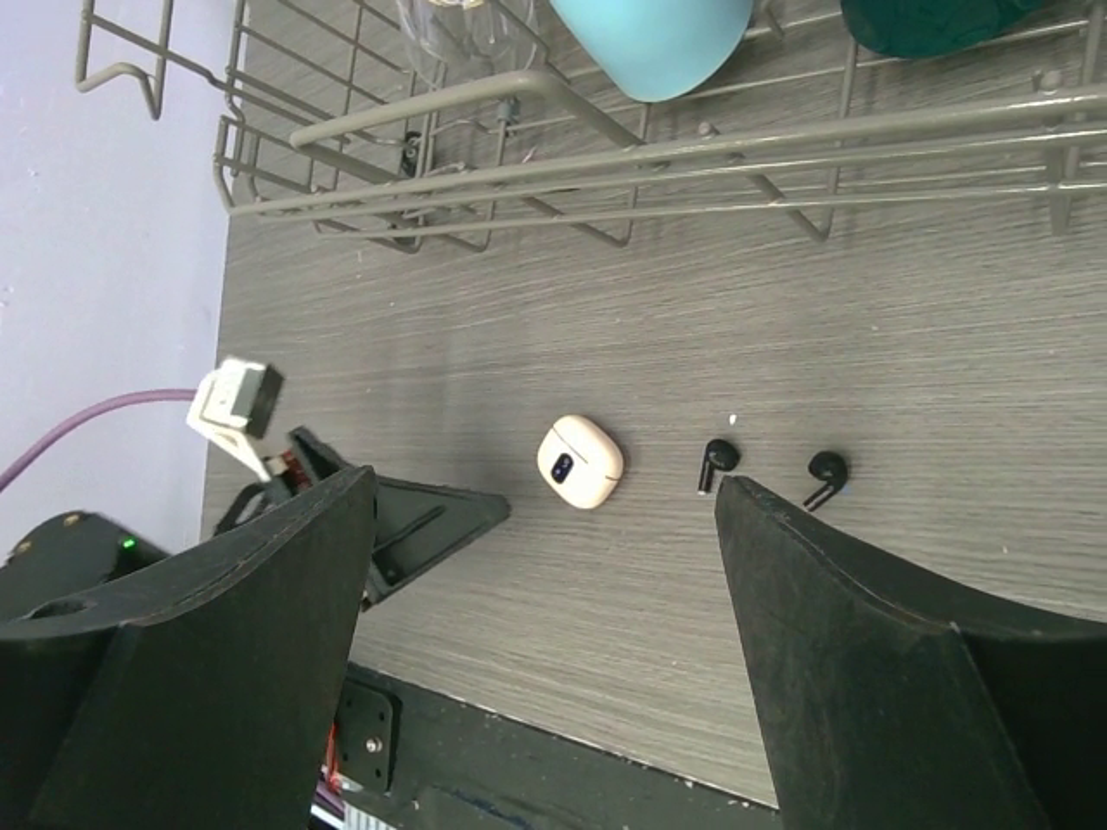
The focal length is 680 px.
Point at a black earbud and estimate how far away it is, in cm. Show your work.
Location: (827, 466)
Edge pixels: (824, 504), (831, 452)
Size in pixels = sqrt((831 - 824)**2 + (504 - 452)**2) = 52 px
Real size ~ 2.5 cm
Distance = focal length * real size / size in pixels = 680 * 2.5 / 52 = 32.7 cm
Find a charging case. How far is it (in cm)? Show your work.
Location: (578, 453)
Edge pixels: (548, 430), (609, 491)
Size in pixels = sqrt((609 - 548)**2 + (491 - 430)**2) = 86 px
Real size ~ 5.2 cm
Distance = focal length * real size / size in pixels = 680 * 5.2 / 86 = 41.1 cm
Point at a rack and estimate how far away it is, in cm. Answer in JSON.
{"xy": [436, 142], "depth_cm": 51.9}
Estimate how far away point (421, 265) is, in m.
0.522
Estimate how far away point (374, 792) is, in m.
0.488
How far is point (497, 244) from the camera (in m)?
0.474
